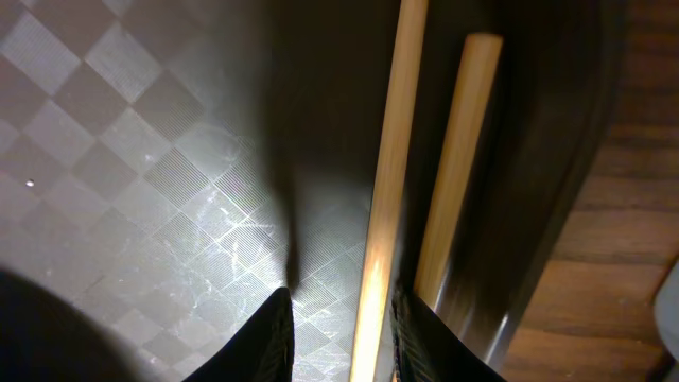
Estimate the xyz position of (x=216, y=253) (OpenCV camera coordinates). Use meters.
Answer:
(-0.033, 0.018, 0.095)

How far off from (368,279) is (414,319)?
0.063 feet

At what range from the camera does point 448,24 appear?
71mm

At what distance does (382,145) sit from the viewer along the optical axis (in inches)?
3.15

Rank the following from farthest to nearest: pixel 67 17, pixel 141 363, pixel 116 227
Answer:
1. pixel 141 363
2. pixel 116 227
3. pixel 67 17

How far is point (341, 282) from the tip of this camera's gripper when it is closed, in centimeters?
0.9

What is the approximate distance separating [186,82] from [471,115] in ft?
0.207

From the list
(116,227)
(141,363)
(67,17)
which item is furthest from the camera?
(141,363)

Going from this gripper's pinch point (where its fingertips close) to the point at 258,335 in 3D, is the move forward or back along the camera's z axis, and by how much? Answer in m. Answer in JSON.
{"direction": "back", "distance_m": 0.023}

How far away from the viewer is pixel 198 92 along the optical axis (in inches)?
3.03

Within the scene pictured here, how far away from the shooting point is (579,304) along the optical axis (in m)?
0.107

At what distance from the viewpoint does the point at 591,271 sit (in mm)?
102

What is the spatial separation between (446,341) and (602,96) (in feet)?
0.216

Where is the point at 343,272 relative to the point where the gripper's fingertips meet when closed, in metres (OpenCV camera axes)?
(0.002, -0.011, 0.004)

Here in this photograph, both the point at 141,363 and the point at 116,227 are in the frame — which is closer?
the point at 116,227

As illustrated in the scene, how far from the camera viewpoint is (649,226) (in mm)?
95

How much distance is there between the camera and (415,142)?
0.083 metres

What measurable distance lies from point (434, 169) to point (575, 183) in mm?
38

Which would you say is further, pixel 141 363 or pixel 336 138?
pixel 141 363

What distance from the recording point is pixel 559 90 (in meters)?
0.078

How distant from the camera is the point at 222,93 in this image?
77mm

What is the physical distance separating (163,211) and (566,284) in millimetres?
118

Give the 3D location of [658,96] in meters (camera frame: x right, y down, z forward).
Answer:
(0.075, -0.022, 0.079)

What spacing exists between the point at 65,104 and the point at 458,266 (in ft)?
0.353

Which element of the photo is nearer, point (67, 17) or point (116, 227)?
point (67, 17)

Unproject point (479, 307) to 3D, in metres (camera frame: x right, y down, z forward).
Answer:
(0.043, 0.035, 0.103)

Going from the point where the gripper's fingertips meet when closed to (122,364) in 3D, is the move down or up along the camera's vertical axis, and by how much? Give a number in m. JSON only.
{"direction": "down", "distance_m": 0.024}
